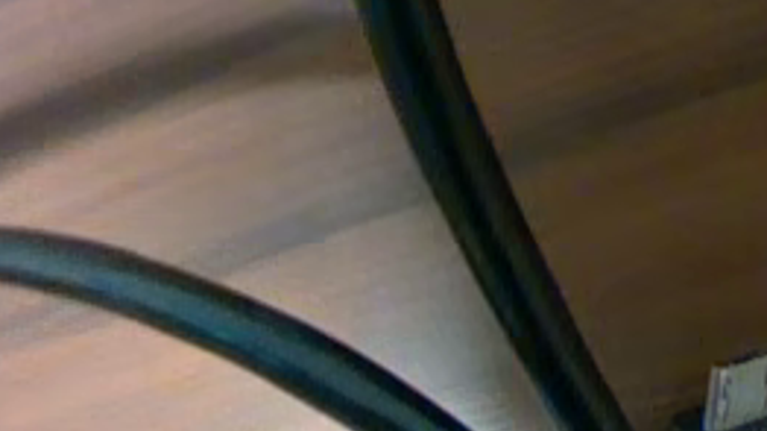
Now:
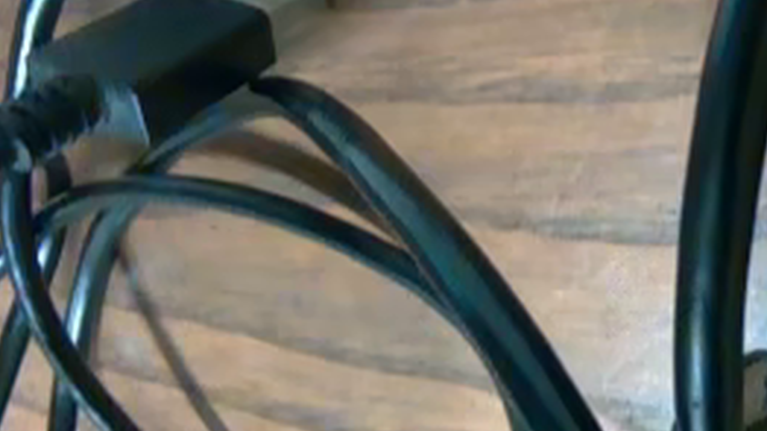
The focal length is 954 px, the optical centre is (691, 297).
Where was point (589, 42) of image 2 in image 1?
out of view
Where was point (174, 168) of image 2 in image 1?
out of view
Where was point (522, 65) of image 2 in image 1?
out of view
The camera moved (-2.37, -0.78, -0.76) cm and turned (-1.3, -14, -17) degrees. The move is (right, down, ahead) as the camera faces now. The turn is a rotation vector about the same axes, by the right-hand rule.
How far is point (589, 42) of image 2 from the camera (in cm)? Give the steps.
In image 1: out of view, so can't triangulate
Depth by eye ≈ 10.6 cm
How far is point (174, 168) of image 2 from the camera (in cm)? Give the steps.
In image 1: out of view, so can't triangulate
Depth by eye ≈ 14.6 cm
